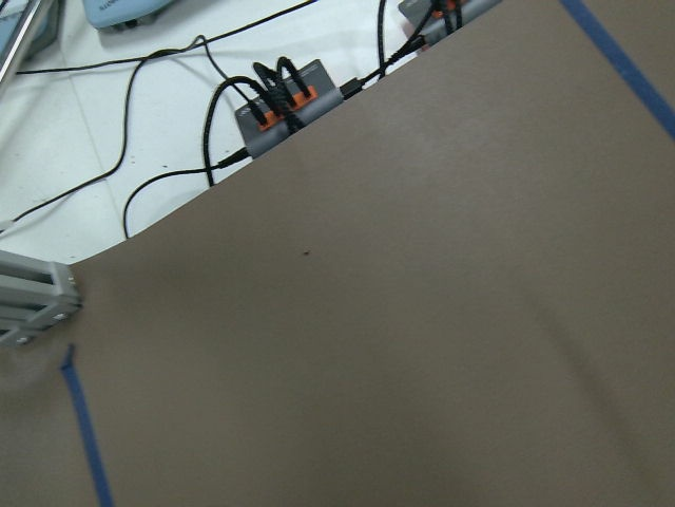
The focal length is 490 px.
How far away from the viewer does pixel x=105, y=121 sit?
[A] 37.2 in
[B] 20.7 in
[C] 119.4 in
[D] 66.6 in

[B]

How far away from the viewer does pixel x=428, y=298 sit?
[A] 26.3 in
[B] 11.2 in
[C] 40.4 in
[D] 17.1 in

[B]

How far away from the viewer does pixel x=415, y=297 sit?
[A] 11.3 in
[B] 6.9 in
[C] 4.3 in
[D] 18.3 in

[A]

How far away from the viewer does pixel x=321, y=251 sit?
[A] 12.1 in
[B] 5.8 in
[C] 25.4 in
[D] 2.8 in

[A]

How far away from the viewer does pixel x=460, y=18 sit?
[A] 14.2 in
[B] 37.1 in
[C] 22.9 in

[A]

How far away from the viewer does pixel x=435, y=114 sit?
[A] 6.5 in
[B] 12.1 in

[B]

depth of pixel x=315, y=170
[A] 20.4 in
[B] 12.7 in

[B]

